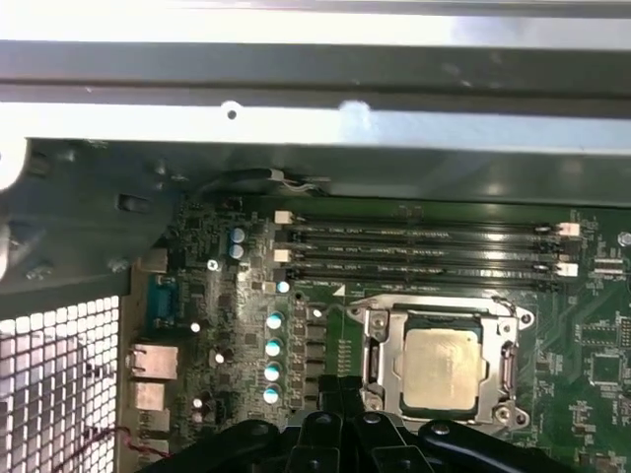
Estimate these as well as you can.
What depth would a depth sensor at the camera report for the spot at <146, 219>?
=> roughly 16.0 centimeters
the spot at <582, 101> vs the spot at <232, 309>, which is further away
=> the spot at <232, 309>
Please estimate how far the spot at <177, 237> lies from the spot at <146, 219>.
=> roughly 6.6 centimeters
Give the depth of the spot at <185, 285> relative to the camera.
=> roughly 22.5 centimeters
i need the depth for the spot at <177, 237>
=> roughly 22.5 centimeters
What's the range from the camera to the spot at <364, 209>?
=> roughly 21.9 centimeters
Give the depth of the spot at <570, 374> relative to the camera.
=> roughly 21.4 centimeters
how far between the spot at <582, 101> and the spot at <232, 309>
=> roughly 19.2 centimeters
